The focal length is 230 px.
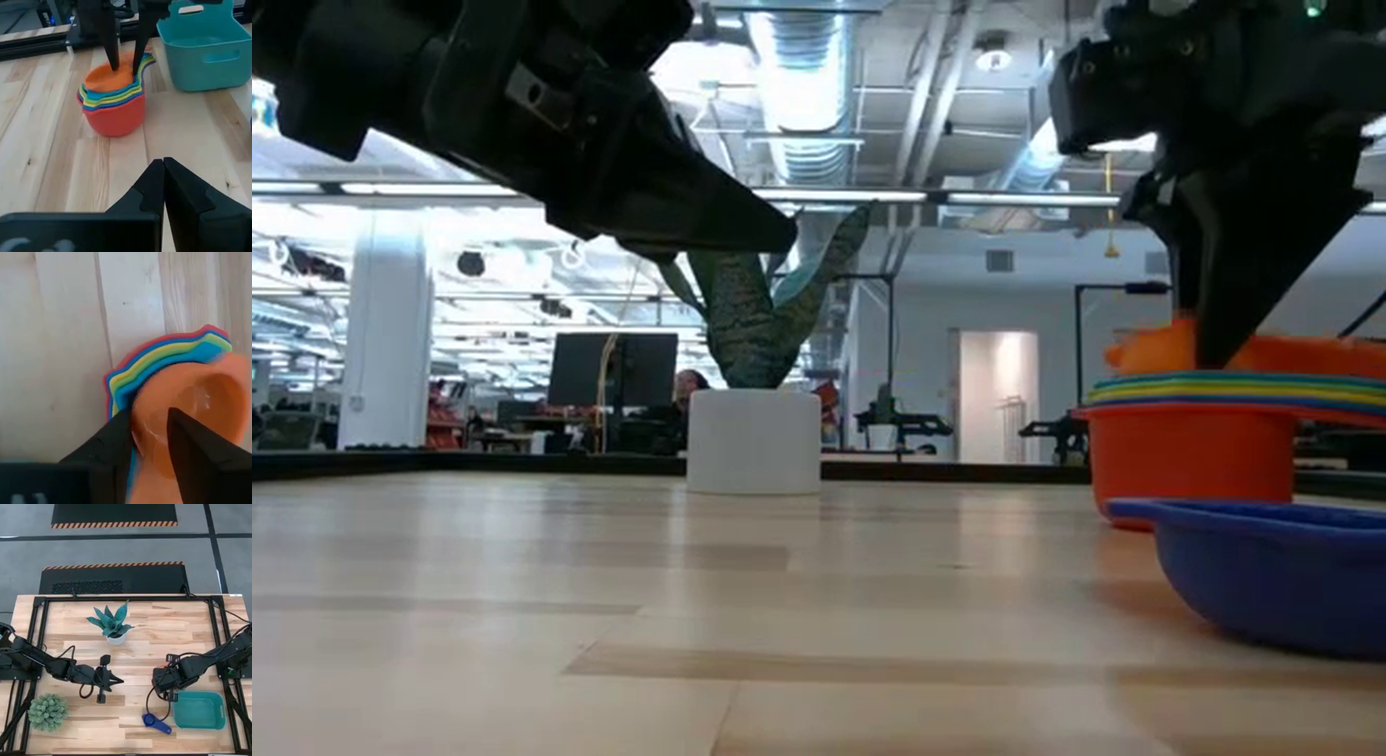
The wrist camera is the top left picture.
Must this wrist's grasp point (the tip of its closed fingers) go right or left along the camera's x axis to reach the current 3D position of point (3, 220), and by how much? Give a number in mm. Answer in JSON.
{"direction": "left", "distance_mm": 37}

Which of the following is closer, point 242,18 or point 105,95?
point 105,95

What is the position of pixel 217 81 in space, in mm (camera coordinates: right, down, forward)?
(129, -63, 313)

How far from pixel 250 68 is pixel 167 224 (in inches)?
9.22

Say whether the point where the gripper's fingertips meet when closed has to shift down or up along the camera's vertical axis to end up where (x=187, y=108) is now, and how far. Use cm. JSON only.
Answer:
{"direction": "up", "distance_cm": 4.5}

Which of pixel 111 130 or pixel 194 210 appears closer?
pixel 194 210

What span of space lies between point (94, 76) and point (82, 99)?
3.4 centimetres

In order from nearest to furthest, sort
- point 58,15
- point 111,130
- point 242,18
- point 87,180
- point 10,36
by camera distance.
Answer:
point 87,180, point 111,130, point 242,18, point 10,36, point 58,15

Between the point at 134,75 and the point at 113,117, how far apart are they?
54 mm

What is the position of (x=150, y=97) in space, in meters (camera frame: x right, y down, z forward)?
(0.038, -0.043, 0.342)

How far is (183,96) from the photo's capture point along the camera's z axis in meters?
0.332

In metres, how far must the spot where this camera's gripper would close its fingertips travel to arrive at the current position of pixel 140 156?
0.154

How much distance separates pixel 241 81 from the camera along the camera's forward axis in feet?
1.031

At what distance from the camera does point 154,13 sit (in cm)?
21.4

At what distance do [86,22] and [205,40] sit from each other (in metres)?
0.256

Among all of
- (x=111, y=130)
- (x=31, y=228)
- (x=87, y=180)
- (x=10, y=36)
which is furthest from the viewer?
(x=10, y=36)

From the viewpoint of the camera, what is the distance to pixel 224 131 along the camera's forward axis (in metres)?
0.268

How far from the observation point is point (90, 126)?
31.6cm

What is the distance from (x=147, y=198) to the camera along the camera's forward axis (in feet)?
0.216

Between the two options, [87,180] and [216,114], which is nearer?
[87,180]

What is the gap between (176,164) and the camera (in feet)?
0.319

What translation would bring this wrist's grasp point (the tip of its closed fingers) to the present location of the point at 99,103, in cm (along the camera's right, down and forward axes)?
(-4.6, -4.4, 14.4)

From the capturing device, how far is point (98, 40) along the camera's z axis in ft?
1.627

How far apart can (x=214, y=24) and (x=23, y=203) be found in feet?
1.440

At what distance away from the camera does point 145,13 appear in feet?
0.704

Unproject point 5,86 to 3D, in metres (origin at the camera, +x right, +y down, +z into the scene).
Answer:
(-0.228, -0.075, 0.444)

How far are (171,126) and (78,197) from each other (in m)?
0.141
